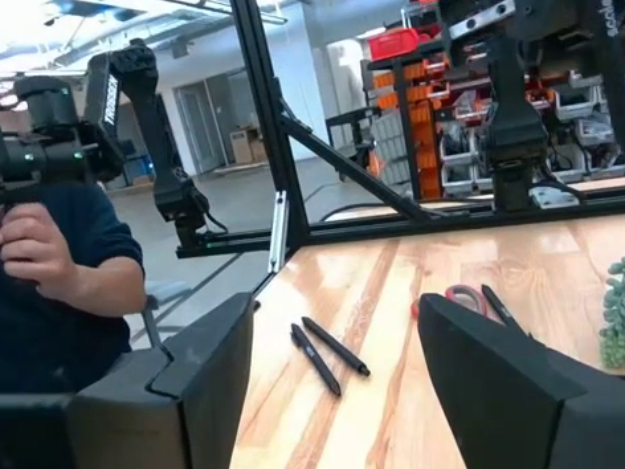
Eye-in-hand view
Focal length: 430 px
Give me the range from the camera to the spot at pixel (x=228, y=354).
7.9cm.
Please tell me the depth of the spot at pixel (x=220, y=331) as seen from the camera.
8.0cm.
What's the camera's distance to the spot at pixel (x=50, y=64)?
443.2cm.
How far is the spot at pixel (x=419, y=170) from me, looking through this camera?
256.3cm.
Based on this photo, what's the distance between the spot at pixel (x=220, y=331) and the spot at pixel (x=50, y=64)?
549.4cm.
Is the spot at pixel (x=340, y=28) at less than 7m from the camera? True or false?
True.
